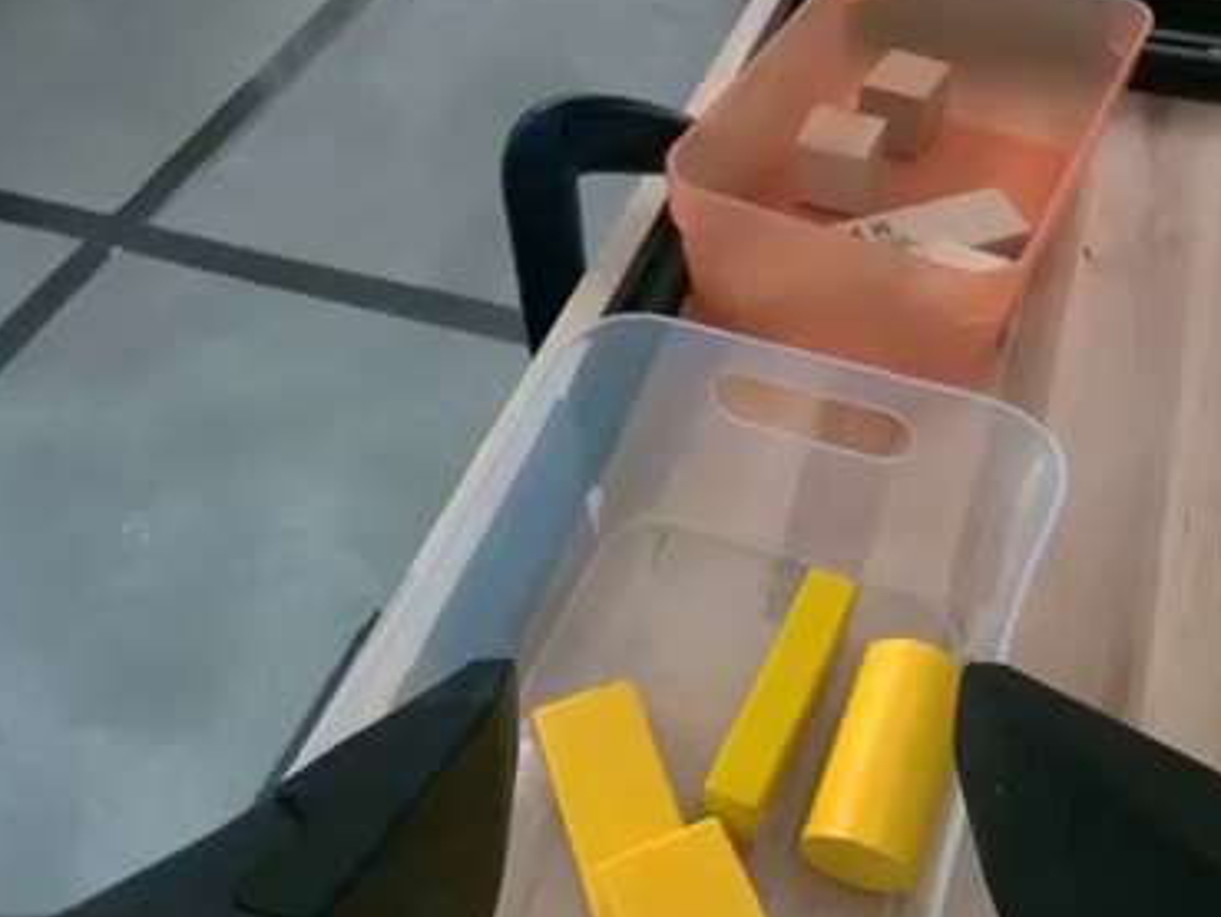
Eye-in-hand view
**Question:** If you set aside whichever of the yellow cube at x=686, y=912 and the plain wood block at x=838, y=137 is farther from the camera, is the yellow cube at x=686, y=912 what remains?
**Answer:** Yes

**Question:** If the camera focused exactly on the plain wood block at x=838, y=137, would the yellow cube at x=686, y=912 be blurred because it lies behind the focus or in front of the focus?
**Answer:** In front of the focus

